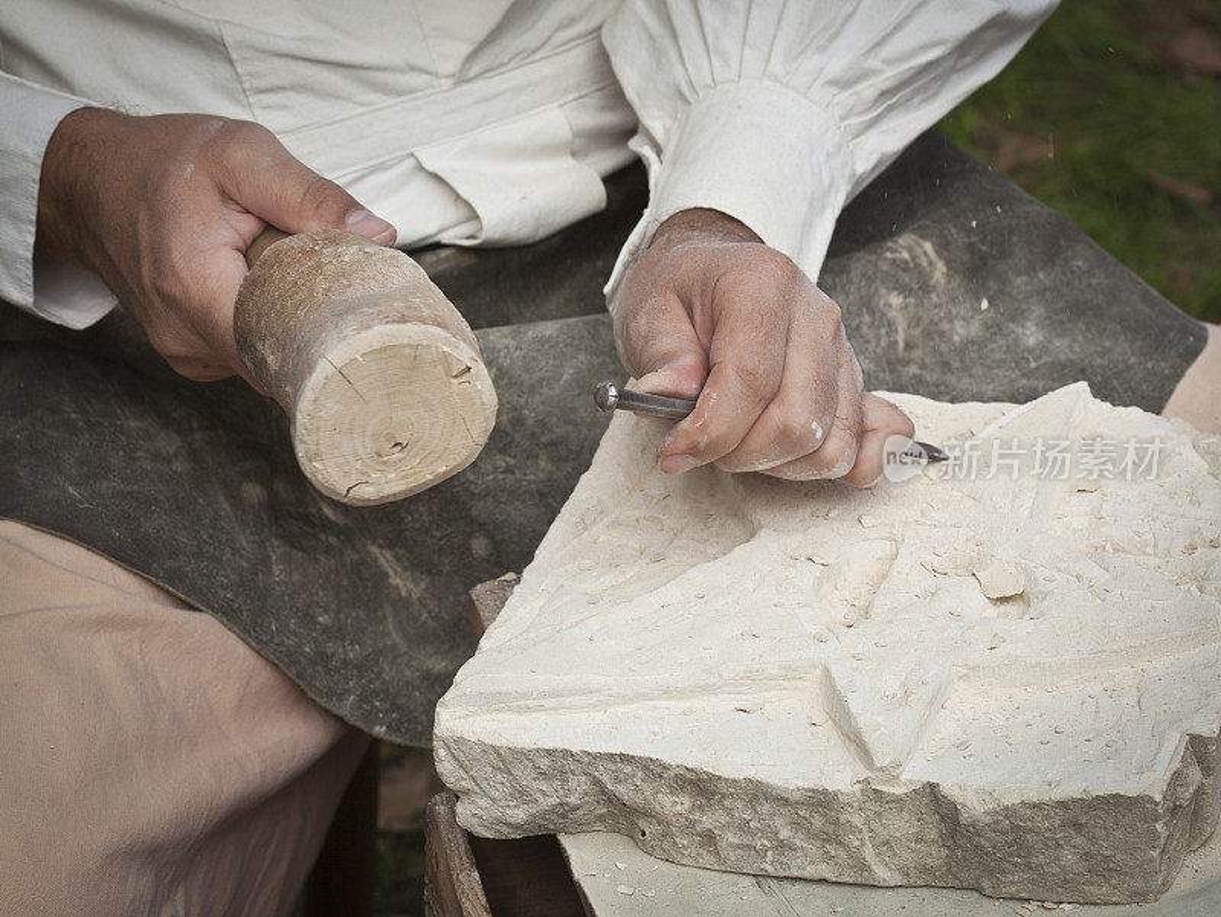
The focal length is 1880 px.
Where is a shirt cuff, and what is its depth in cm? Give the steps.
Position in the image: (751, 171)
Edge pixels: (650, 180), (852, 162)
Size in the image = √((852 - 650)² + (180 - 162)²) = 203 px
Actual size ≈ 11.1 cm
Distance from the camera = focal length · actual size / size in the image = 1880 · 11.1 / 203 = 102.8 cm
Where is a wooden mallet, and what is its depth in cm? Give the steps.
Position in the image: (362, 363)
Edge pixels: (264, 232), (447, 476)
Size in the image = √((447 - 264)² + (476 - 232)²) = 305 px
Actual size ≈ 12.8 cm
Distance from the camera = focal length · actual size / size in the image = 1880 · 12.8 / 305 = 78.9 cm
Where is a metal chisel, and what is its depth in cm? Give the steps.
Position in the image: (686, 406)
Edge pixels: (594, 394), (948, 458)
Size in the image = √((948 - 594)² + (458 - 394)²) = 360 px
Actual size ≈ 16.4 cm
Distance from the camera = focal length · actual size / size in the image = 1880 · 16.4 / 360 = 85.6 cm
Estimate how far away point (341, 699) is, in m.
1.032
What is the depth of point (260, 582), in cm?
103.0
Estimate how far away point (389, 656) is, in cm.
106.2
